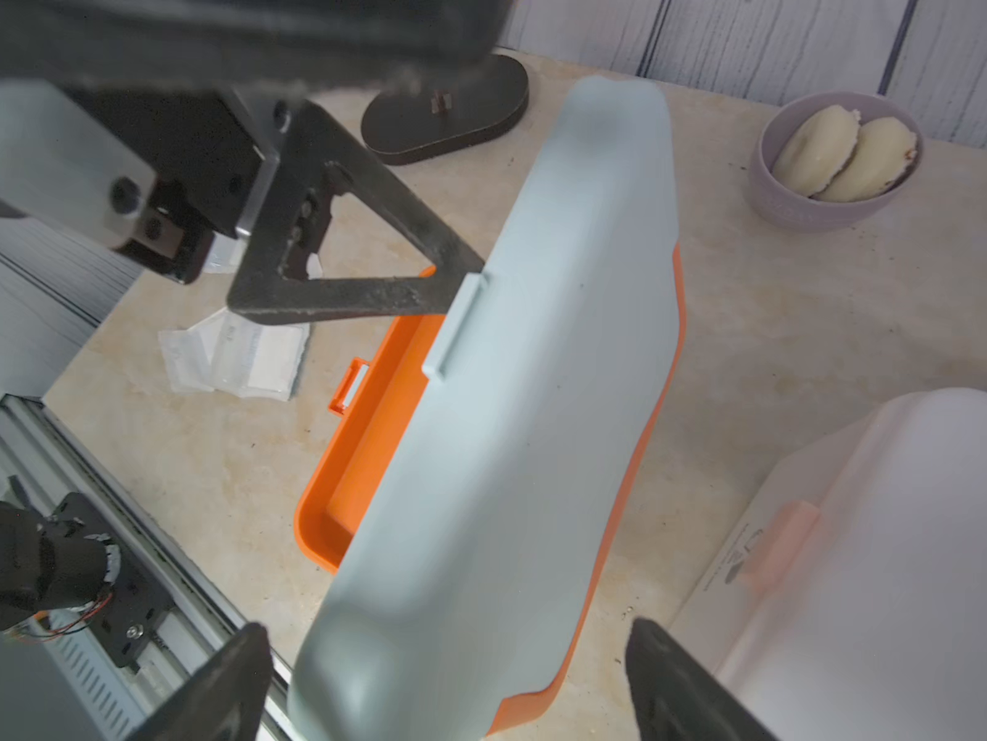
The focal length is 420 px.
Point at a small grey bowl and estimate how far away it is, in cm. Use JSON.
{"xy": [793, 212], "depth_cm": 34.1}
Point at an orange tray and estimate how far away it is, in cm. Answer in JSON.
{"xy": [374, 407], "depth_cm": 31.2}
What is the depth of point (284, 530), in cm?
41.4
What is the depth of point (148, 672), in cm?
40.0
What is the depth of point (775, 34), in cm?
40.7
